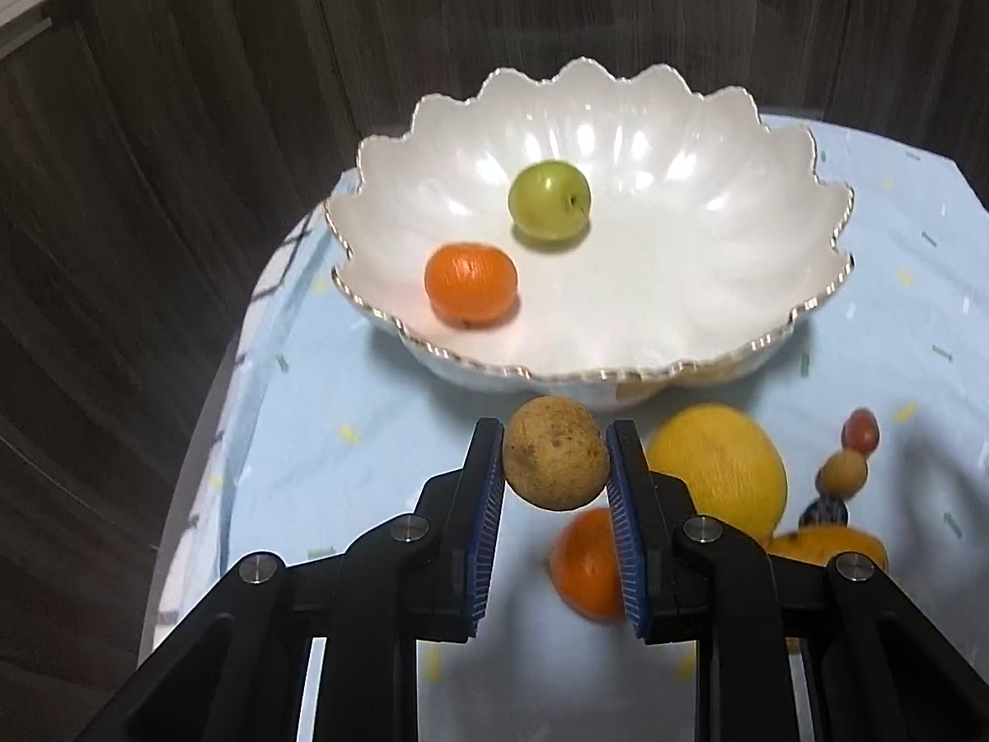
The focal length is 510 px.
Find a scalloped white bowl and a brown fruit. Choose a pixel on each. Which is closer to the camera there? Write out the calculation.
Scalloped white bowl: pixel (709, 246), depth ~ 30.2 cm
Brown fruit: pixel (558, 465), depth ~ 10.4 cm
Compare the depths: 10.4 < 30.2
Closer to the camera: brown fruit
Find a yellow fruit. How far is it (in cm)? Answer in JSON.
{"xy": [727, 461], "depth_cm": 16.4}
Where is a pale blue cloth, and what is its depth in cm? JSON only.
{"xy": [929, 354], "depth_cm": 23.7}
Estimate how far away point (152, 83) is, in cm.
46.3
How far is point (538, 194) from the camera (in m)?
0.280
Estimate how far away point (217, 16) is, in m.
0.419
